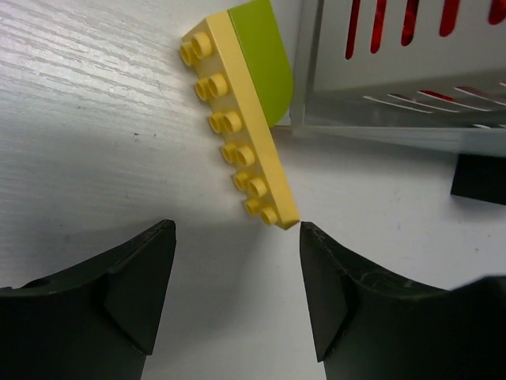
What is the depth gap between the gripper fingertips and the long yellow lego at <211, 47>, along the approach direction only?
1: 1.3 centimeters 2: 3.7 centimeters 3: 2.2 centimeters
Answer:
2: 3.7 centimeters
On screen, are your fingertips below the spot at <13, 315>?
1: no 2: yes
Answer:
1: no
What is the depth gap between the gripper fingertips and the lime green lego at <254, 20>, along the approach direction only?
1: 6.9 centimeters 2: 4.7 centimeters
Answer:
2: 4.7 centimeters
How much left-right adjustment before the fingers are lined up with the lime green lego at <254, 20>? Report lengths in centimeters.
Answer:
right 0.8 centimeters
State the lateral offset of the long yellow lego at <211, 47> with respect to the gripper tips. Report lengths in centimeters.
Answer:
left 0.9 centimeters
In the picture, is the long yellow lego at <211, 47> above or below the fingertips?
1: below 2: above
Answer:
2: above
